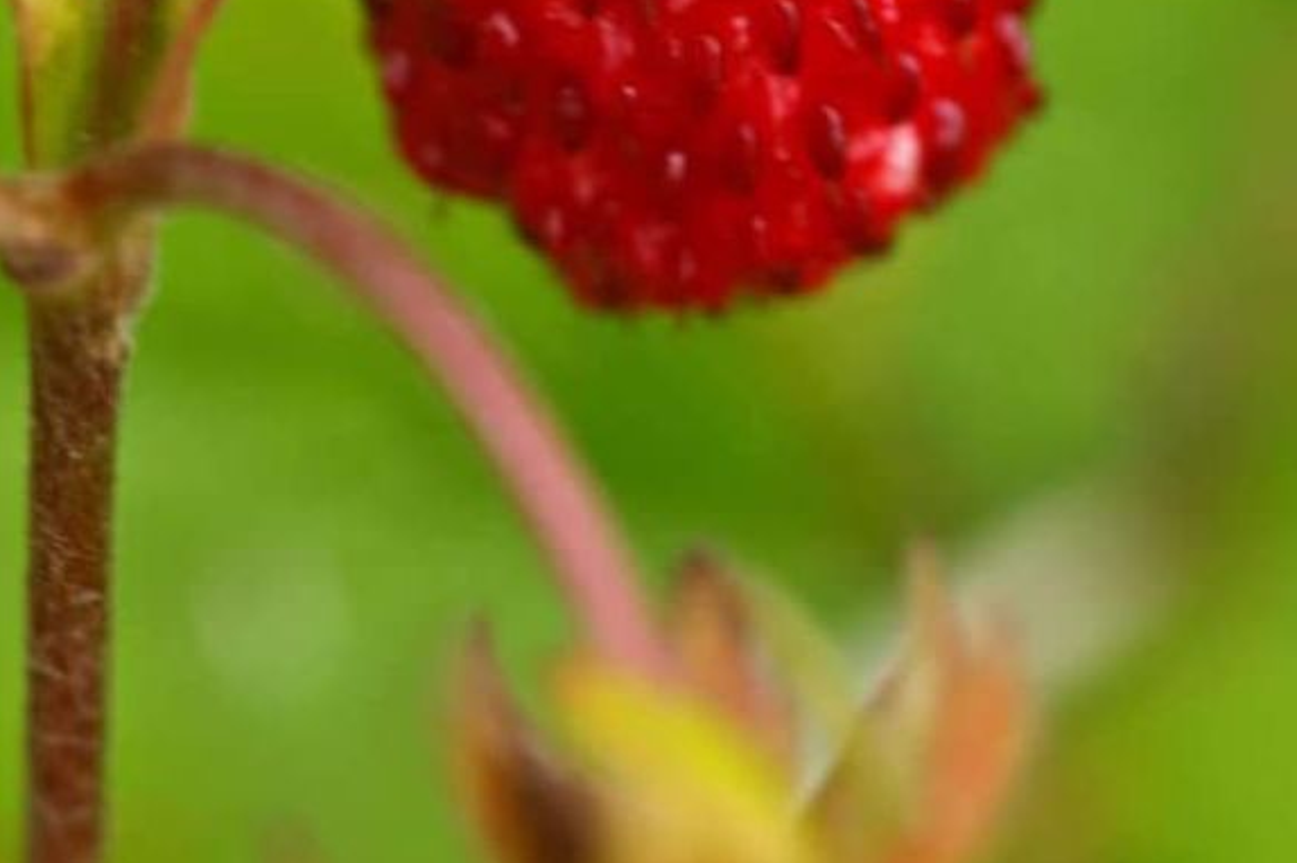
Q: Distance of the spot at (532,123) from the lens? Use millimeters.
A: Maybe 103 mm.
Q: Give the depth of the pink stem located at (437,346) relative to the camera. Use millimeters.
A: I'd estimate 97 mm.
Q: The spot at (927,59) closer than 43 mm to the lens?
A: no
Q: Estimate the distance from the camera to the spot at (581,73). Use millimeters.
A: Roughly 102 mm from the viewpoint.
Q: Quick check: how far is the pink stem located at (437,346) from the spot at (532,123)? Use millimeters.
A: It's about 7 mm.
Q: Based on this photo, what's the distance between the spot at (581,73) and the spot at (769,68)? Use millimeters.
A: 4 mm
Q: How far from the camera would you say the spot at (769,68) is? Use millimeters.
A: Around 102 mm.
